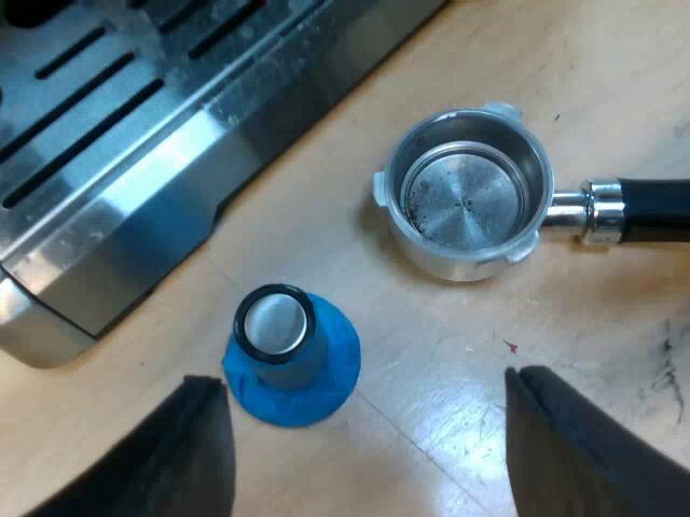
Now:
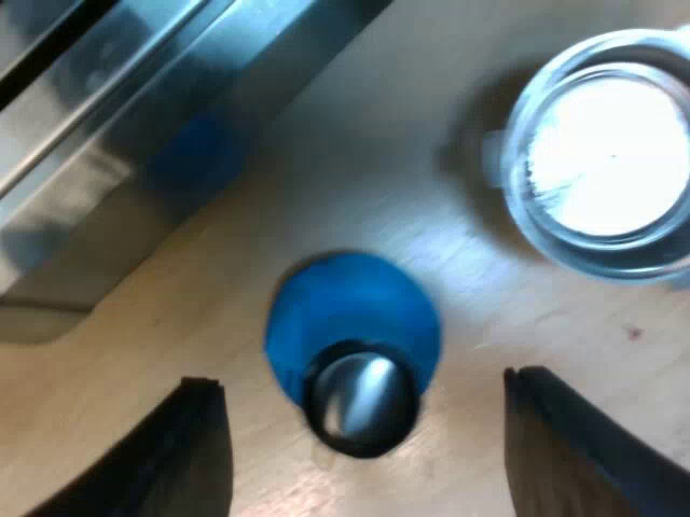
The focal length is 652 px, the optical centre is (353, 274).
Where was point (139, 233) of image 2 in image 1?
[124, 278]
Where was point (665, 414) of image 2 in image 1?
hidden
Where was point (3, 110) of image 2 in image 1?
[42, 184]
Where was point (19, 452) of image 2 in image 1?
[19, 486]
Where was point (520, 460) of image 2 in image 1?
on the gripper
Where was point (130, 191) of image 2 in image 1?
[118, 233]
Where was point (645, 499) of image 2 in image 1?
on the gripper
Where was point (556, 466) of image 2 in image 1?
on the gripper
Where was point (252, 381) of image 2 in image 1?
hidden
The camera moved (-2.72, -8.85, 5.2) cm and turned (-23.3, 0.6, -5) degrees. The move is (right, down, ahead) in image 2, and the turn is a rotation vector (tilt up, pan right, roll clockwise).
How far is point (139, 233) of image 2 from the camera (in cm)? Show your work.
In image 1: (124, 278)
Lens distortion: small
Corrected for the turn = (124, 278) rotated by (23.3, -0.6, 5) degrees = (107, -26)
Shift in y = -26 - 233 = -259 px
Pixels from centre = -26 - 274 = -300 px
Depth = (focal length · move down - pixels from centre · move ahead) / shift = (652 · (-8.85) - (-300) · 5.2) / (-259) = (-5770.2 - (-1560)) / (-259) = -4210.2 / (-259) = 16.3 cm
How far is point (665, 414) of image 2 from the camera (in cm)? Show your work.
In image 1: hidden, so can't triangulate
Estimated depth ≈ 20.1 cm
